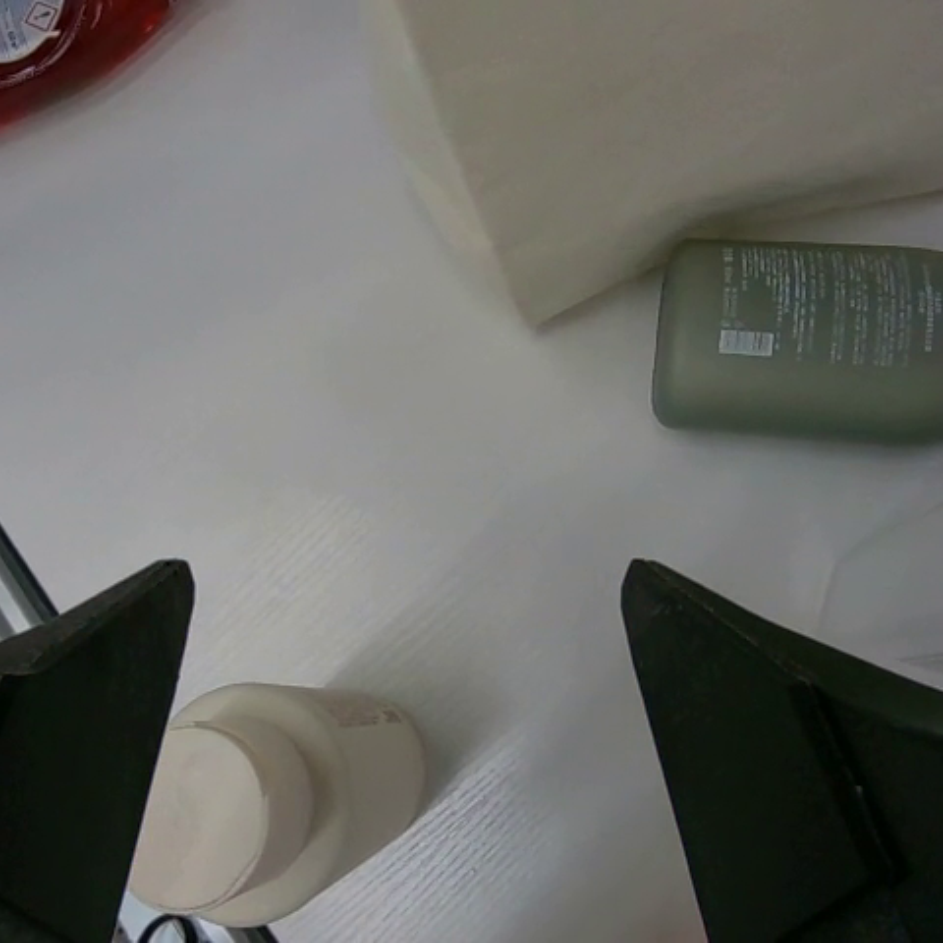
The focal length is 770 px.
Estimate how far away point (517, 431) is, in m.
0.37
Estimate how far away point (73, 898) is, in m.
0.10
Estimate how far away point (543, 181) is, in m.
0.27
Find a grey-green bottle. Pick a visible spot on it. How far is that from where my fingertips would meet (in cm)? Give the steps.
Where the fingertips would meet: at (403, 580), depth ≈ 14.9 cm
Grey-green bottle: at (837, 338), depth ≈ 29.4 cm
Forward = object depth - fingertip depth = 29.4 - 14.9 = 14.5 cm
Right of the fingertips ≈ 16.6 cm
Down from the fingertips ≈ -7.4 cm
Distance = √(forward² + right² + down²) = √(14.5² + 16.6² + (-7.4)²) = 23.3 cm
